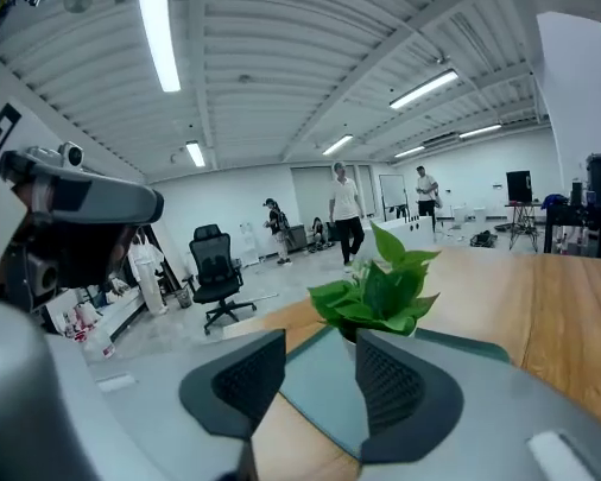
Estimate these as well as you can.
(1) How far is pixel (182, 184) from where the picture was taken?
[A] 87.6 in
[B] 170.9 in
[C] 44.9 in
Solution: B
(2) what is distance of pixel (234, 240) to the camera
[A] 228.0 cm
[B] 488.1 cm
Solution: B
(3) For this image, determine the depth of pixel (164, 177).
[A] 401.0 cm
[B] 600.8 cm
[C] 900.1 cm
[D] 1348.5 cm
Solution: A
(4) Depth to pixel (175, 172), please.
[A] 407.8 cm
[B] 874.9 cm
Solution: A
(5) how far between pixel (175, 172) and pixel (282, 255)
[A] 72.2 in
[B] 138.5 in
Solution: B
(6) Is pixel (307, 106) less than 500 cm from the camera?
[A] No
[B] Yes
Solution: B
